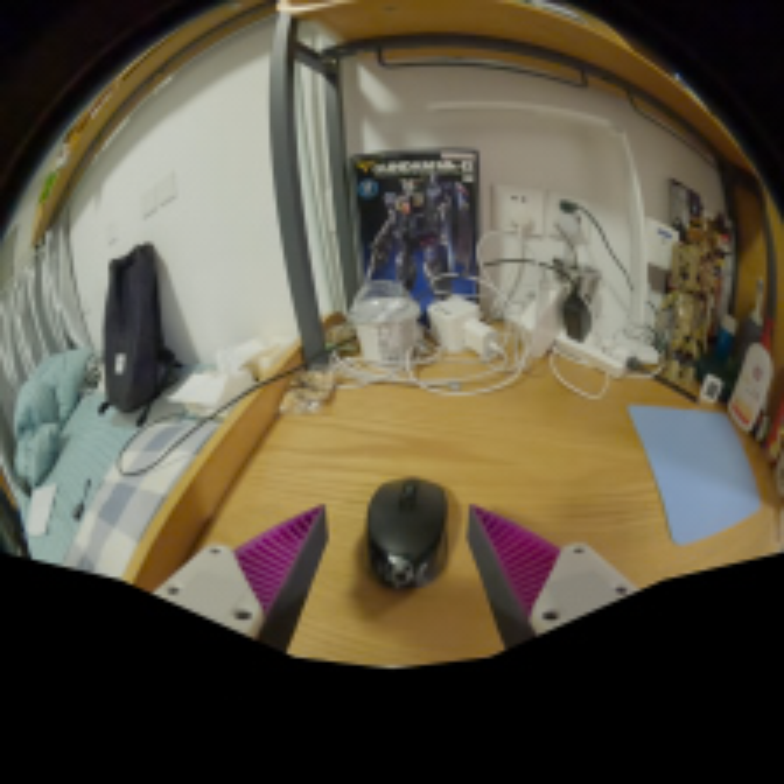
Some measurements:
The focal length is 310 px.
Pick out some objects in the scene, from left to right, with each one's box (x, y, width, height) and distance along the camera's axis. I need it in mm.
1. Gundam model box: [350, 147, 130, 168], 400 mm
2. black computer mouse: [368, 476, 80, 112], 204 mm
3. white power adapter: [427, 294, 53, 60], 421 mm
4. white power adapter: [462, 318, 38, 42], 401 mm
5. white wall socket: [490, 186, 52, 48], 421 mm
6. white wall socket: [546, 192, 46, 53], 403 mm
7. white power strip: [556, 332, 74, 46], 347 mm

